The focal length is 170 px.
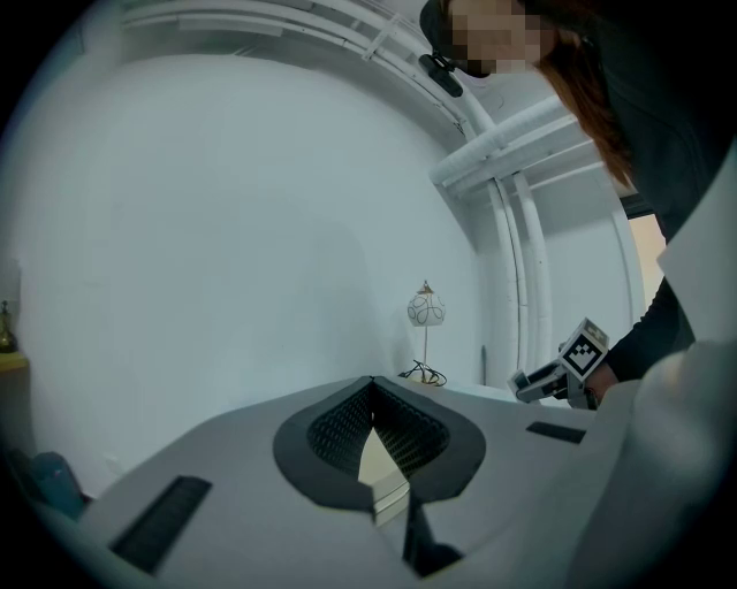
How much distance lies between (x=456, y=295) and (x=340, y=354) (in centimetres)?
82.0

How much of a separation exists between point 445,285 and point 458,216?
64.1 centimetres

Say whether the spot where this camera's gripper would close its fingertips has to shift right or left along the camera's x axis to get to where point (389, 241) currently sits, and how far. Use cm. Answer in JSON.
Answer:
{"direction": "right", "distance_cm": 8.9}

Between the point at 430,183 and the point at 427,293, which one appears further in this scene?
the point at 430,183

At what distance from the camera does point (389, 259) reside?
0.79 metres

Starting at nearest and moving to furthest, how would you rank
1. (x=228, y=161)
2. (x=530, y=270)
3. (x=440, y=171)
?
(x=228, y=161)
(x=530, y=270)
(x=440, y=171)

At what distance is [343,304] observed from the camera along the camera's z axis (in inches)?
25.50

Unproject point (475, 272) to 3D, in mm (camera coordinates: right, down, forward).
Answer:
(821, -174, 1224)

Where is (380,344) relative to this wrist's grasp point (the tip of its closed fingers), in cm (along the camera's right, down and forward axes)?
(4.0, 15.9, 60.6)

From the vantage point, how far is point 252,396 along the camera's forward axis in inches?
17.30

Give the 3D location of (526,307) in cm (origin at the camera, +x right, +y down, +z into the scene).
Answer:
(90.1, 7.7, 79.4)

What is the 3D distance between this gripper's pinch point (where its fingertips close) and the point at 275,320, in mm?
509

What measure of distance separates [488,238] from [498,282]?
0.37 metres

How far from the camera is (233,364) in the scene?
1.400ft

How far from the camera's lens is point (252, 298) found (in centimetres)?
48.3

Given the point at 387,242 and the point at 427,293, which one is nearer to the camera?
the point at 427,293

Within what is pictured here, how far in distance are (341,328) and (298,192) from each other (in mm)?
547

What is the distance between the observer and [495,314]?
113.1 centimetres

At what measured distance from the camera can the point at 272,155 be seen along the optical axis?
0.53 metres

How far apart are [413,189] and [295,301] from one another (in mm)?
929

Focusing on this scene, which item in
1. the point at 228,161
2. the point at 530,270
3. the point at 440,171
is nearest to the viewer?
the point at 228,161

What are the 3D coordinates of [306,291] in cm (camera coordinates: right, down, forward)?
(-21.5, -1.0, 57.8)

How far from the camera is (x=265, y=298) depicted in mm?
504

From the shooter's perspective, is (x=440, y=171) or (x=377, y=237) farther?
(x=440, y=171)

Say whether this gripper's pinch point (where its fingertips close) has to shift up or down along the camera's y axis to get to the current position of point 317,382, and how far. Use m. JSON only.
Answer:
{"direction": "down", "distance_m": 0.258}

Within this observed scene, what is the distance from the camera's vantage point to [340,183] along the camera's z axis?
2.247 ft

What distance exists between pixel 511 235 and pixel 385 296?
0.91m
